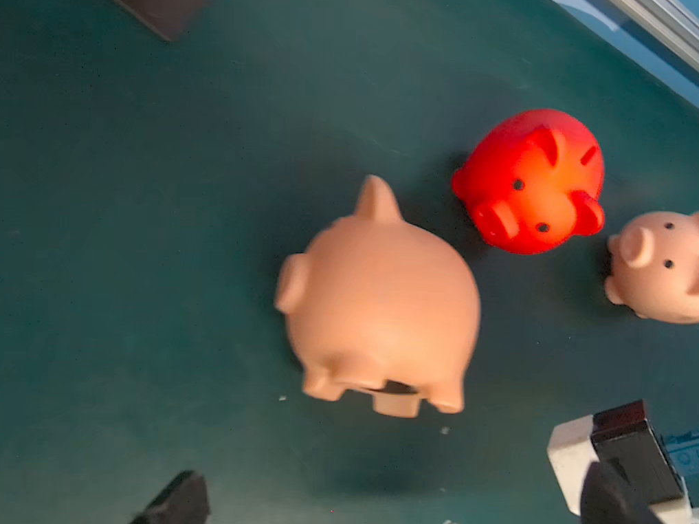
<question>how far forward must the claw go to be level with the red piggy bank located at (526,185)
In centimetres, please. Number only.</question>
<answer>24.0</answer>
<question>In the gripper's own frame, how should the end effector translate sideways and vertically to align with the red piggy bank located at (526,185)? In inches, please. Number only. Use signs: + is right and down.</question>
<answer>(+3.8, +2.2)</answer>
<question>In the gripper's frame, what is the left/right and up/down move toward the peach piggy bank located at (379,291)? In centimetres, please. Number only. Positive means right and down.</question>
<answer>(-0.7, +6.1)</answer>
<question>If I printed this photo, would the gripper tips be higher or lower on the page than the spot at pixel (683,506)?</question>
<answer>higher</answer>
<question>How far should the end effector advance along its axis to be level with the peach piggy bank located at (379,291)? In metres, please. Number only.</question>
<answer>0.132</answer>
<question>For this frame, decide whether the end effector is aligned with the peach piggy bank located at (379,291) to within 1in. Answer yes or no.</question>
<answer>no</answer>
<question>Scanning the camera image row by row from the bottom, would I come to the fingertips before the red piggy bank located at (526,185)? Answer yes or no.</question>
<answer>yes</answer>
